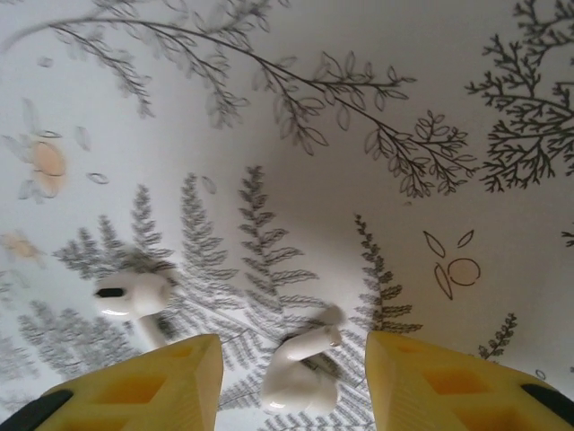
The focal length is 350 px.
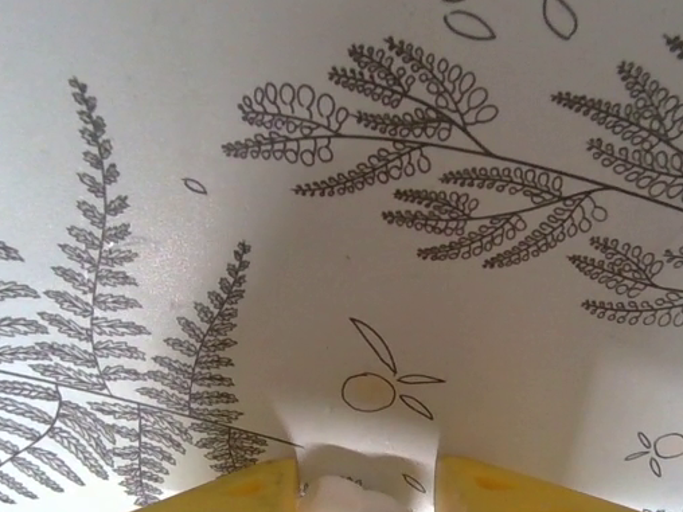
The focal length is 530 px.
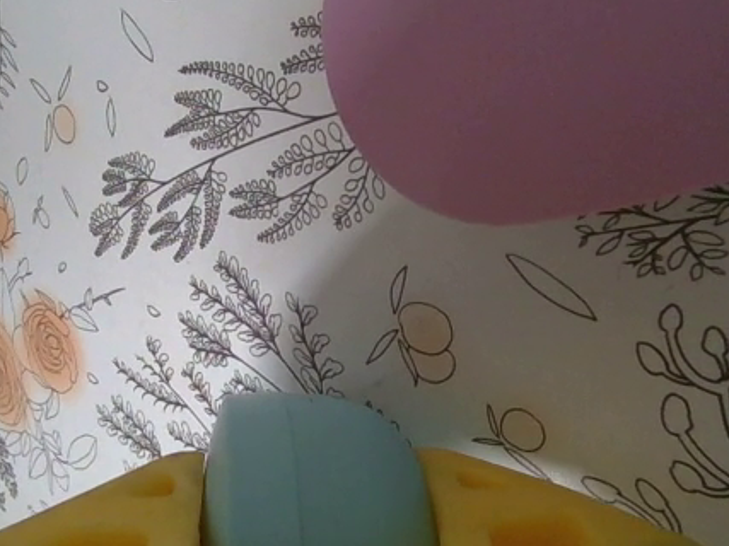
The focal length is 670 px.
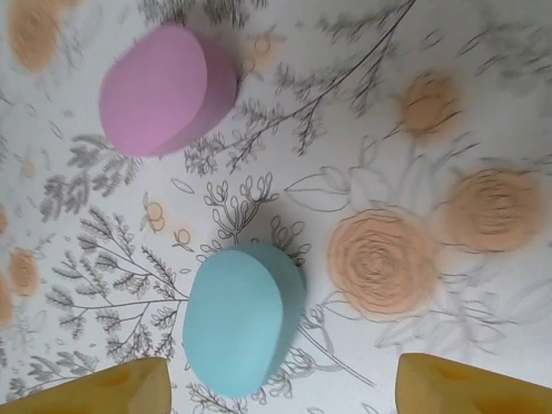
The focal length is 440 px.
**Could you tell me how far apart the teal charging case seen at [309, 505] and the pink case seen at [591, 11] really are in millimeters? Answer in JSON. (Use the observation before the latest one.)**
{"value_mm": 57}

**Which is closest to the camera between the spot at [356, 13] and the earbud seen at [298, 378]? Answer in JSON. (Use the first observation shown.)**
{"value": "spot at [356, 13]"}

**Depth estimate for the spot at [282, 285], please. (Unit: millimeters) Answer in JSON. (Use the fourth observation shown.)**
{"value_mm": 152}

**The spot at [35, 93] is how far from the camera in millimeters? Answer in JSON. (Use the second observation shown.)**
{"value_mm": 67}

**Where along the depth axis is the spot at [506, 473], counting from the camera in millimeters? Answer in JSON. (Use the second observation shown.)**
{"value_mm": 80}

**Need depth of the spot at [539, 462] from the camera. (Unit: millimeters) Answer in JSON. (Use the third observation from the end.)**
{"value_mm": 87}

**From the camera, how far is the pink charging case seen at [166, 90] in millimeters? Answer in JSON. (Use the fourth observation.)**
{"value_mm": 160}

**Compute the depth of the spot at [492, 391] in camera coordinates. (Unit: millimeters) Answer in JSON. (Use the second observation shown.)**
{"value_mm": 82}

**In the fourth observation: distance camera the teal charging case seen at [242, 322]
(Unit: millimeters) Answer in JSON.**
{"value_mm": 155}

